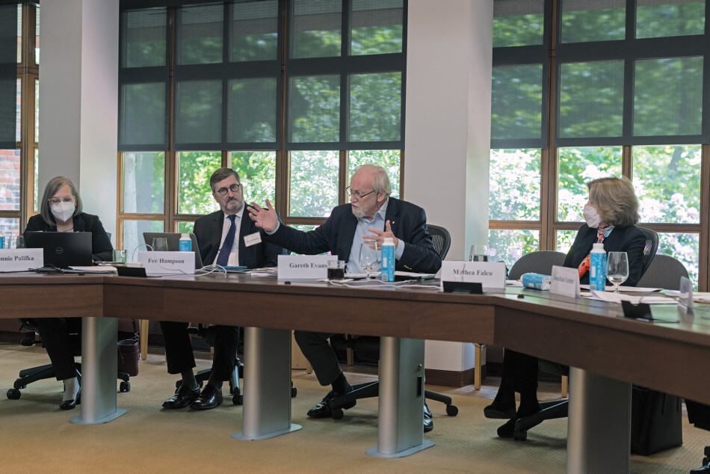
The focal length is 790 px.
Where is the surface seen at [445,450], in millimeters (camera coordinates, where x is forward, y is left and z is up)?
(3326, -380, -900)

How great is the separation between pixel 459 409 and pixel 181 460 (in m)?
1.64

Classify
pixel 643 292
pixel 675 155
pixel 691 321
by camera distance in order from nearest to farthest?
pixel 691 321 < pixel 643 292 < pixel 675 155

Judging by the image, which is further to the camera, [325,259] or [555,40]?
[555,40]

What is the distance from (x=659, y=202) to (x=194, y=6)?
3.95 metres

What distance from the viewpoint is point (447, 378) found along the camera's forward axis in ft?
16.1

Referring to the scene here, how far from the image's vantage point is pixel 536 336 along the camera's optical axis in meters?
2.40

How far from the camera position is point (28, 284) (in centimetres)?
323

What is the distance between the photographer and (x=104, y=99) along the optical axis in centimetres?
621

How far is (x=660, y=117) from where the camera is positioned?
527 cm

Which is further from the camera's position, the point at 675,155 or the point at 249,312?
the point at 675,155

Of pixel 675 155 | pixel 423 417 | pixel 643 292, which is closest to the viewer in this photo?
pixel 643 292

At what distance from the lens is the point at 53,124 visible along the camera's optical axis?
6.04 meters

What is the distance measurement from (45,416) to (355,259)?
66.6 inches

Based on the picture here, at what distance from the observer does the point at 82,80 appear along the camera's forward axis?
5980mm

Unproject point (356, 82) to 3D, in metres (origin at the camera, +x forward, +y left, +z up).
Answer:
(6.03, -0.01, 1.18)

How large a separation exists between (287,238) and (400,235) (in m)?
0.58

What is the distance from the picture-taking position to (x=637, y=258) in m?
3.35

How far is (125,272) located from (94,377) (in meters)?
0.60

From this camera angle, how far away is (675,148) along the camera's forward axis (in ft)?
17.4

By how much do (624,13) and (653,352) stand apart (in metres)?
4.11

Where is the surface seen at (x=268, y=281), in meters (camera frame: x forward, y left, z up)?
(3.13, 0.34, -0.18)

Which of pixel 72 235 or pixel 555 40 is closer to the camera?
pixel 72 235
